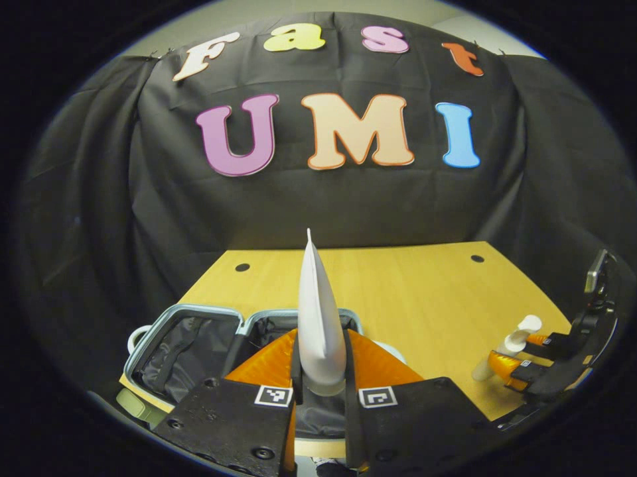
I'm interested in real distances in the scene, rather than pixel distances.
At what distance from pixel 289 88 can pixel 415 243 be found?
0.773 metres

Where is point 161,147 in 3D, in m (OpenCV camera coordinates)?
(-0.625, -0.413, 0.593)

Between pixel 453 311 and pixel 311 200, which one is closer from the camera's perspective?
pixel 453 311

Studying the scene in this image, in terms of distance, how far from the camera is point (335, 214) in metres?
0.719

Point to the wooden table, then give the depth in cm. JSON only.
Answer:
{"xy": [421, 291], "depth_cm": 49.9}

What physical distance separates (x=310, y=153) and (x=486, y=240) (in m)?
0.770

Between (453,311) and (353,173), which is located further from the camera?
(353,173)

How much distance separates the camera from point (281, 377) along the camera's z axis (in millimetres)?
77

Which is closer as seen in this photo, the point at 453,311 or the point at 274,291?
the point at 453,311

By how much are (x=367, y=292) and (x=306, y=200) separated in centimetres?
38.6

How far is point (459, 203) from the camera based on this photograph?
0.650 metres

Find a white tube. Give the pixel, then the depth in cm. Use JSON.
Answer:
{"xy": [318, 318], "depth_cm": 9.7}

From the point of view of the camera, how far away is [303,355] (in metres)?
0.089

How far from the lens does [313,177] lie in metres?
0.654

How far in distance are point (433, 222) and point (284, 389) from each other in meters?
0.790

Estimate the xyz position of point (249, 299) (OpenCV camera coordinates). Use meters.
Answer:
(-0.193, 0.191, 0.542)

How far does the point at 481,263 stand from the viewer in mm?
566

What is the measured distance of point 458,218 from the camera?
0.679m

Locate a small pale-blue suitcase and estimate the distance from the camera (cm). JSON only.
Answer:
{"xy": [188, 341], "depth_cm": 34.6}

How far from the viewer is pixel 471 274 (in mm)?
527
